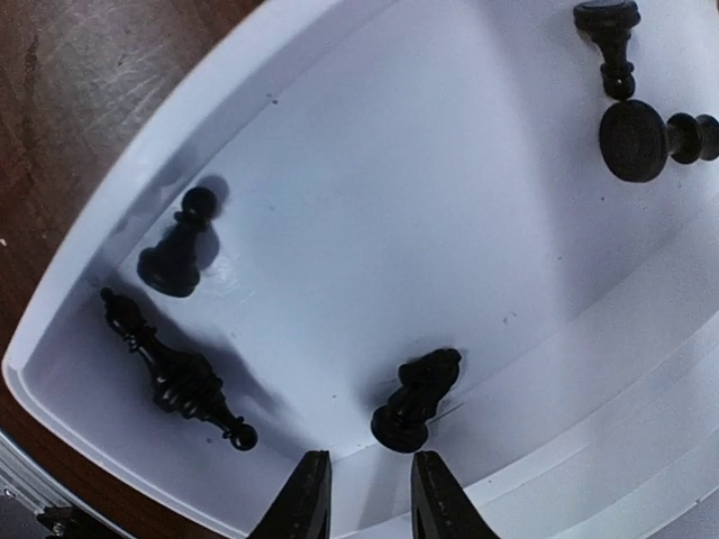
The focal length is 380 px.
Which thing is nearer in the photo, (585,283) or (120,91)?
(120,91)

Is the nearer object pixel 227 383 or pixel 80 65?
pixel 80 65

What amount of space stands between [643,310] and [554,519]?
10.5cm

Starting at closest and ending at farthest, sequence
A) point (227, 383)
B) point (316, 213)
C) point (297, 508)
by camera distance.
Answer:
point (297, 508) < point (316, 213) < point (227, 383)

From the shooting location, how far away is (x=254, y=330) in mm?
98

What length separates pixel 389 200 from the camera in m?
0.085

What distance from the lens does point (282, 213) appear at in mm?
85

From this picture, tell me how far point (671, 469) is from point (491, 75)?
0.228m

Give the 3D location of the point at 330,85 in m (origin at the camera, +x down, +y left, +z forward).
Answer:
(-0.038, 0.007, 0.073)

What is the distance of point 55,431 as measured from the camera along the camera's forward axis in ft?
0.213

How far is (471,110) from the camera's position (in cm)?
7.6

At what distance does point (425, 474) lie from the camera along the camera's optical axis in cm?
7.9

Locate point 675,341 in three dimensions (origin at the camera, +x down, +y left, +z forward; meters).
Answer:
(0.019, -0.080, 0.075)

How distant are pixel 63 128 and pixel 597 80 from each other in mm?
135

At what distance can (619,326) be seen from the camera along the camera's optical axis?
0.090 m

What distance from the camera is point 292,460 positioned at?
12.0 centimetres

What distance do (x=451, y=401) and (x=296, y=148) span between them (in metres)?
0.086

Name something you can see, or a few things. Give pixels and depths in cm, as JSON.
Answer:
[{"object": "black knight", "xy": [418, 399], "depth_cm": 10.3}, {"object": "pawn", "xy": [174, 253], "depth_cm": 7.8}]
